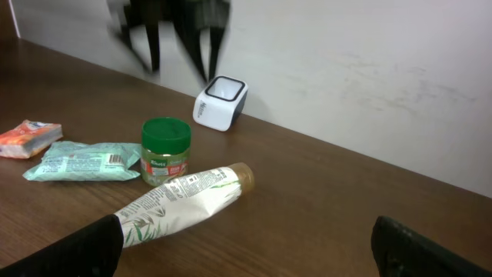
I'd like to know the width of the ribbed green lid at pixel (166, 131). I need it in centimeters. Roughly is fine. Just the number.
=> 6
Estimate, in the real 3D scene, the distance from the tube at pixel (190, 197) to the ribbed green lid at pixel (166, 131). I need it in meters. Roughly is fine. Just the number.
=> 0.09
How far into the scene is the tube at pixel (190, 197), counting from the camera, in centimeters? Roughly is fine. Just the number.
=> 30
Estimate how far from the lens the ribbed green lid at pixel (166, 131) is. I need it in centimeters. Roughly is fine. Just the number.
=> 33
